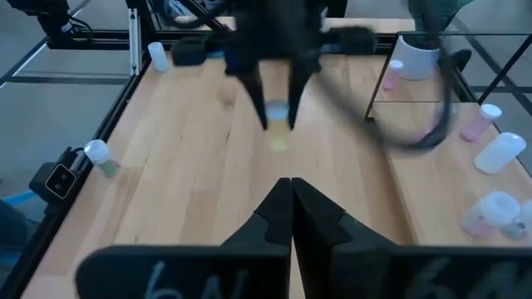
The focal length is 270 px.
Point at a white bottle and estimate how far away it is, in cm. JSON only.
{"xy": [155, 49], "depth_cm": 61.4}
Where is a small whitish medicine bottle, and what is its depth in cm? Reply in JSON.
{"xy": [495, 211], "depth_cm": 30.3}
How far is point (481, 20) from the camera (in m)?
2.301
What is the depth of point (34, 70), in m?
2.110
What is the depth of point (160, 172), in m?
0.468
